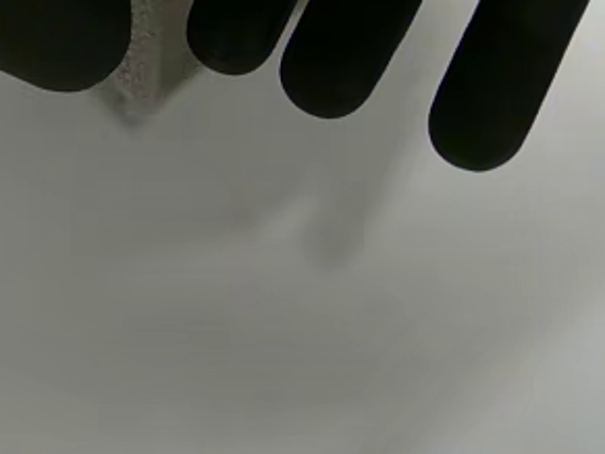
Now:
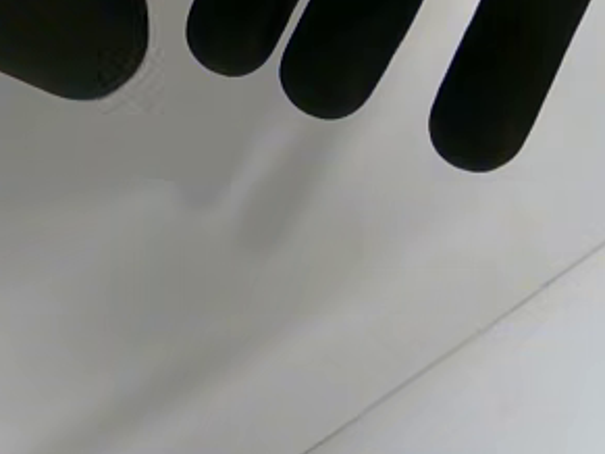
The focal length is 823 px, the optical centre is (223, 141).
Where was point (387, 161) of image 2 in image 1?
[590, 360]
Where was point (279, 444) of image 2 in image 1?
out of view
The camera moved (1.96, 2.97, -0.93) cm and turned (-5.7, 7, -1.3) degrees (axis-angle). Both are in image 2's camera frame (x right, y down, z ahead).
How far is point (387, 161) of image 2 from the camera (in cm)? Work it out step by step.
Same point in image 1: (590, 360)
Lens distortion: small
Corrected for the turn = (590, 360) rotated by (5.7, -7, 1.3) degrees = (465, 273)
Parallax in y = 273 - 161 = 112 px
Pixels from centre = 273 - 141 = 132 px
Depth = (focal length · move down - pixels from centre · move ahead) / parallax = (823 · 2.97 - 132 · (-0.93)) / 112 = (2444.31 - (-122.76)) / 112 = 2567.07 / 112 = 22.9 cm
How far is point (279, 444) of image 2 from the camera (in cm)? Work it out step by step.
Same point in image 1: out of view, so can't triangulate
Estimated depth ≈ 20.5 cm
